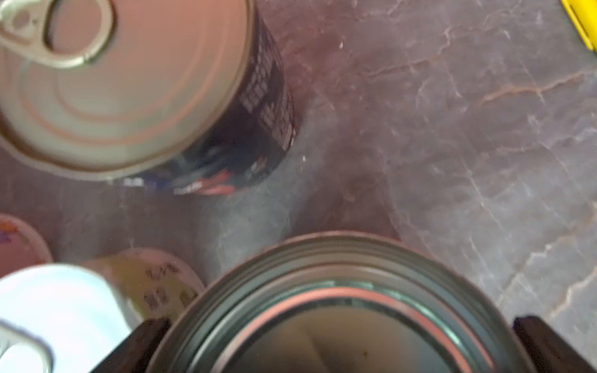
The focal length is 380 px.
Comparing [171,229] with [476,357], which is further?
[171,229]

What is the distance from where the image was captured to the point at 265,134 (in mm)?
145

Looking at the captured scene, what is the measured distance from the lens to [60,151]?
0.332 ft

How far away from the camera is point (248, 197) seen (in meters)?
0.202

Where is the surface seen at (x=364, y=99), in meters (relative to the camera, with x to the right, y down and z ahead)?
(0.036, -0.044, 0.200)

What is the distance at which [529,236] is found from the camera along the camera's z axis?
0.611 ft

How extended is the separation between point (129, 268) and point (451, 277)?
126 millimetres

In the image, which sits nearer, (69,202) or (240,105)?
(240,105)

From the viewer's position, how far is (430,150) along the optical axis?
194 mm

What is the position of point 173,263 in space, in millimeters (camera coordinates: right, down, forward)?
(-58, 32, 195)

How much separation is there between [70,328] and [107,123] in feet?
0.252

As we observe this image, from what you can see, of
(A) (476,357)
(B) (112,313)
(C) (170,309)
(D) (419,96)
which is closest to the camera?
(A) (476,357)

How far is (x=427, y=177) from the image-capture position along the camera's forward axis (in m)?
0.193

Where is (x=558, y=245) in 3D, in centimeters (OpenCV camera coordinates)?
(13.0, 2.7, 18.4)

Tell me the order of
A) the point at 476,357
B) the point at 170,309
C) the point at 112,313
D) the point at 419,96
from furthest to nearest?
the point at 419,96 > the point at 170,309 > the point at 112,313 > the point at 476,357

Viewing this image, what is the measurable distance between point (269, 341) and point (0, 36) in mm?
100

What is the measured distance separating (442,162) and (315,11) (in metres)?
0.105

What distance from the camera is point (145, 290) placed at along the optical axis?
15.7cm

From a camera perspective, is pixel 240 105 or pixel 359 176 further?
pixel 359 176

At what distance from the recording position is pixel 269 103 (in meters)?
0.133

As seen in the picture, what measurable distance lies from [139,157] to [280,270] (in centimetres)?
4.3

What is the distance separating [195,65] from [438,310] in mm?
80

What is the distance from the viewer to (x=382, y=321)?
0.088m
